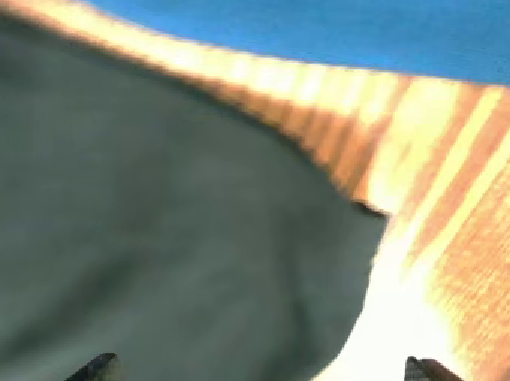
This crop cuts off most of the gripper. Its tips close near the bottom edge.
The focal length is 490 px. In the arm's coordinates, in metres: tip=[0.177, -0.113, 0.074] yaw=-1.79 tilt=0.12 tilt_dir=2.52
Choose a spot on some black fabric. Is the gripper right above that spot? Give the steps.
Black fabric: at (60, 215)
Going straight down, the gripper lands at: (286, 171)
Gap right in the picture ~ -0.087 m
Gap up in the picture ~ -0.022 m
Picture right, in the arm's axes = (cos(yaw), sin(yaw)) = (cos(-1.79), sin(-1.79)) = (-0.217, -0.976)
Picture up, in the arm's axes = (-sin(yaw), cos(yaw)) = (0.976, -0.217)
Move = gap right * picture right + gap up * picture up = -0.087 * (-0.217, -0.976) + (-0.022) * (0.976, -0.217) = (-0.003, 0.090) m
New position = tip + move = (0.177, -0.113) + (-0.003, 0.090) = (0.174, -0.023) m
Length of the move = sqrt((-0.003)**2 + 0.090**2) = 0.090 m
Lined up (within 0.02 m)? 0.090 >= 0.02, so no
